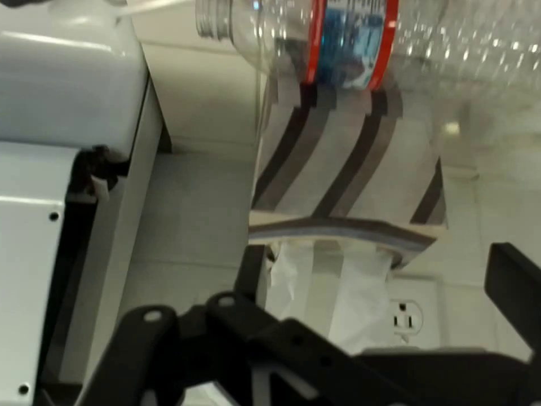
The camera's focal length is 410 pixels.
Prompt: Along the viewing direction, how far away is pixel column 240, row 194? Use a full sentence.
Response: Measured from the camera, pixel column 240, row 194 is 0.396 metres away.

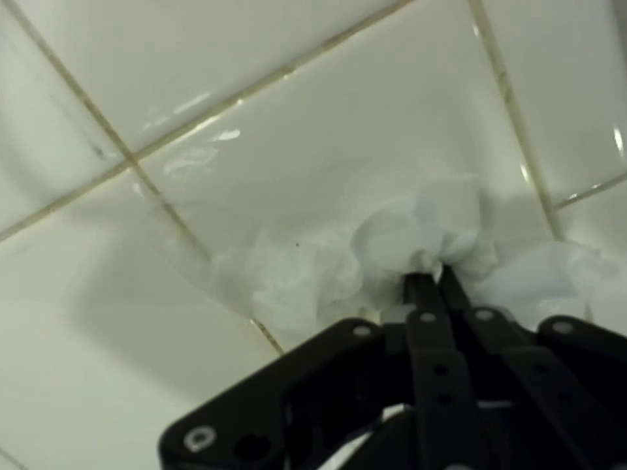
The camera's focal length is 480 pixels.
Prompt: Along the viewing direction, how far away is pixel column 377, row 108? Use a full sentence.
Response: Measured from the camera, pixel column 377, row 108 is 0.148 metres away.

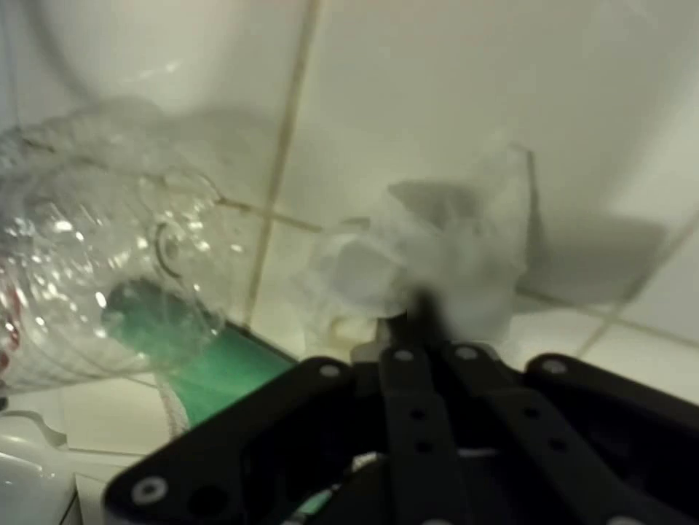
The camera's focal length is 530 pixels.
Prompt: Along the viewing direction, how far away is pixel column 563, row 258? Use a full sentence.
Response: Measured from the camera, pixel column 563, row 258 is 0.160 metres away.

